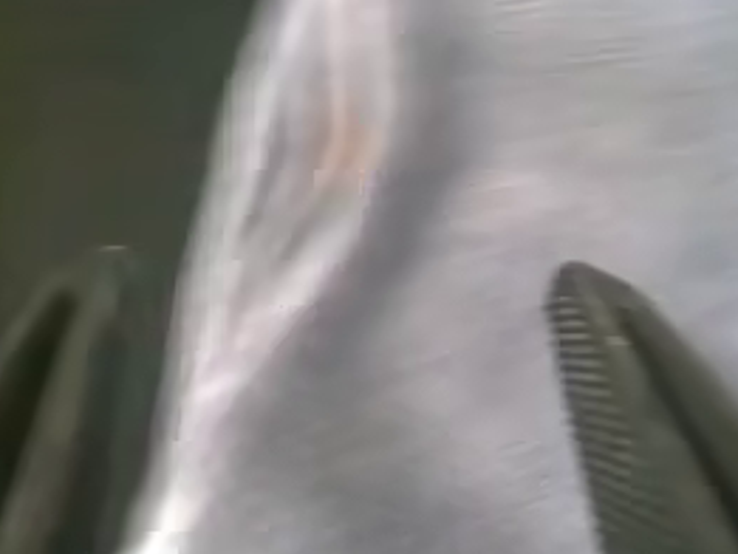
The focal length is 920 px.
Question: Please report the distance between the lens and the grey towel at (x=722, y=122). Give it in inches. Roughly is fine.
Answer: 8 in

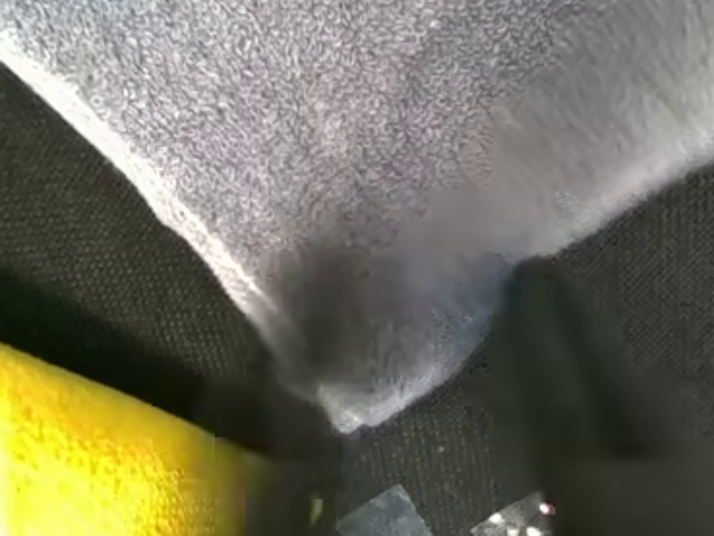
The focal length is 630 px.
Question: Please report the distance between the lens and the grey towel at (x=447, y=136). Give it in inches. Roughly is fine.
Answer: 5 in

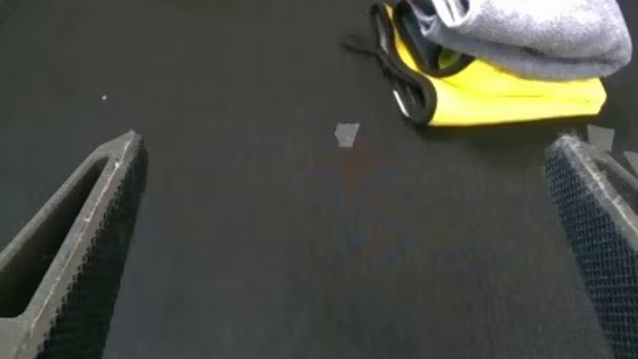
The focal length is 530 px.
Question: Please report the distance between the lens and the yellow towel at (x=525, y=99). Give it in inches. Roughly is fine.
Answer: 17 in

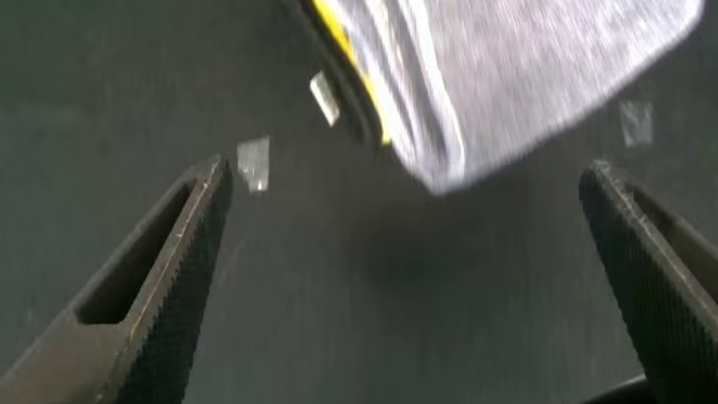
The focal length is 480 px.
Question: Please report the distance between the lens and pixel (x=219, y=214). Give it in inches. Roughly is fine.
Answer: 4 in

